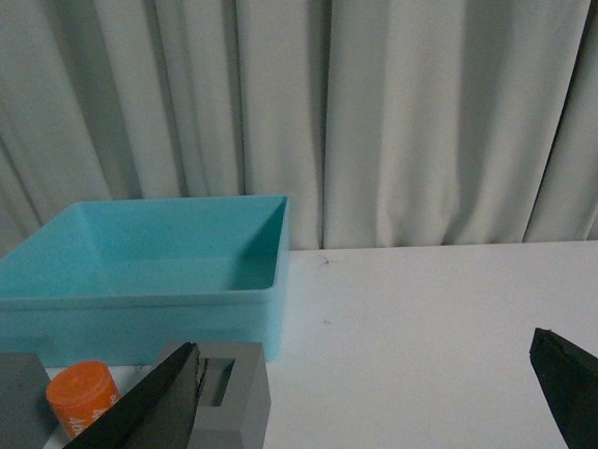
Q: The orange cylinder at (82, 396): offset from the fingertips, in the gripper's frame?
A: left: 19.0 cm, down: 18.5 cm and forward: 14.3 cm
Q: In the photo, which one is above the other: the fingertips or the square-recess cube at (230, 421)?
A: the fingertips
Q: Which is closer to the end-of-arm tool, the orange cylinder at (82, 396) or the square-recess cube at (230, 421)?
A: the square-recess cube
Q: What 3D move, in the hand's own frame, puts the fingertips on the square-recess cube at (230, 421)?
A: left: 7.0 cm, down: 18.3 cm and forward: 12.0 cm
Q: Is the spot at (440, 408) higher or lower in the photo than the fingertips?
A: lower
